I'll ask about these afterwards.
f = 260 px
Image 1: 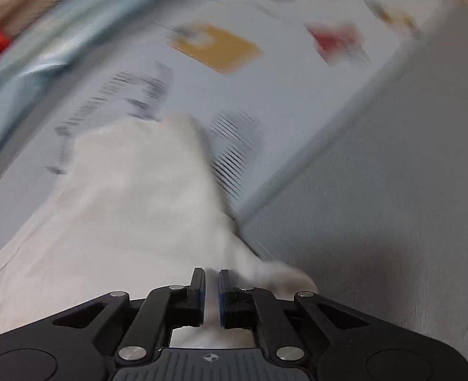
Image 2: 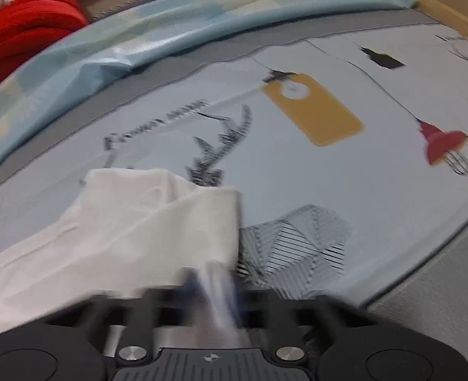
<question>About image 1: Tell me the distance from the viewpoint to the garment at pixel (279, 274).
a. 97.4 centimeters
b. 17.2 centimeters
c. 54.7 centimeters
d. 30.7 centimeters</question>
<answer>b.</answer>
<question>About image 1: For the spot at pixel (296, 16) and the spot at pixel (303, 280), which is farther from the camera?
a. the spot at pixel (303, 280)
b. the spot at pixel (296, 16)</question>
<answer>b.</answer>
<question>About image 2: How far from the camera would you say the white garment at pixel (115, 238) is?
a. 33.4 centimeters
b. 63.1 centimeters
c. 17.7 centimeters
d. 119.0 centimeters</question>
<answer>c.</answer>
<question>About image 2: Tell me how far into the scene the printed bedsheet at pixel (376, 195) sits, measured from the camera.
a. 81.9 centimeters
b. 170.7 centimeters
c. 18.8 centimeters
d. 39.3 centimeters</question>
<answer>c.</answer>
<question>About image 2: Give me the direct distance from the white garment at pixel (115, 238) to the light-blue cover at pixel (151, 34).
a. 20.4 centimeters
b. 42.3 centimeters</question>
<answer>b.</answer>
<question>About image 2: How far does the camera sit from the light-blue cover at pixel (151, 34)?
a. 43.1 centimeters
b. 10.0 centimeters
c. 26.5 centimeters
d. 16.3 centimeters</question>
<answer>a.</answer>
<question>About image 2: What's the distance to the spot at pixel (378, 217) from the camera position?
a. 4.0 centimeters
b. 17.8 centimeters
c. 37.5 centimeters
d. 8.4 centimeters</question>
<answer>b.</answer>
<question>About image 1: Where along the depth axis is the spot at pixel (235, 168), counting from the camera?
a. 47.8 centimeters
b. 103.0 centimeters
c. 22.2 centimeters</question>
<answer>c.</answer>
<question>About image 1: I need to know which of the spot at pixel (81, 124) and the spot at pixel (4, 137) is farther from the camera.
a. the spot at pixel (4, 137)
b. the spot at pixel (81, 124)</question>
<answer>a.</answer>
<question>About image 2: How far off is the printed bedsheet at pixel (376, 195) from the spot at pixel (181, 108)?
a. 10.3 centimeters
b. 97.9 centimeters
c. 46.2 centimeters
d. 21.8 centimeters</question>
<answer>d.</answer>
